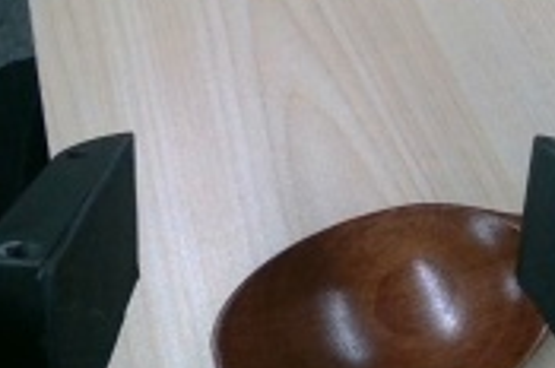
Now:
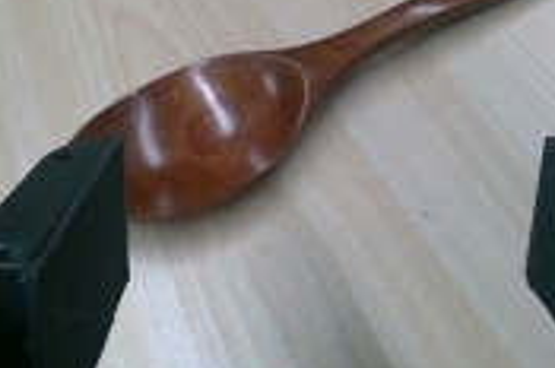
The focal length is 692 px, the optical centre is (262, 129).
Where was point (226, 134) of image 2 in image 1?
[430, 312]
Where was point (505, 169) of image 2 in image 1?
out of view
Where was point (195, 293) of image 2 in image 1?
out of view
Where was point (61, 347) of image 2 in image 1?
on the gripper
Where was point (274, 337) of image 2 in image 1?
out of view
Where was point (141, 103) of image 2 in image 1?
[324, 251]
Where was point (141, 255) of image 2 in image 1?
out of view
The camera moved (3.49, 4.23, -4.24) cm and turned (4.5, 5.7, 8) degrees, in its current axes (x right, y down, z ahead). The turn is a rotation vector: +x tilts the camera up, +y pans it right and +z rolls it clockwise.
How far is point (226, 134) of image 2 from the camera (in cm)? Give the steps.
Same point in image 1: (430, 312)
Lens distortion: small
With the camera's turn undone = (430, 312) rotated by (-4.5, -5.7, -8) degrees = (389, 346)
Parallax in y = 346 - 134 = 212 px
Pixels from centre = 346 - 129 = 217 px
Depth = (focal length * move down - pixels from centre * move ahead) / parallax = (692 * 4.23 - 217 * (-4.24)) / 212 = (2927.16 - (-920.08)) / 212 = 3847.24 / 212 = 18.1 cm
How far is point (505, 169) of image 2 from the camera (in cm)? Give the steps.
Same point in image 1: out of view, so can't triangulate
Estimated depth ~ 16.2 cm
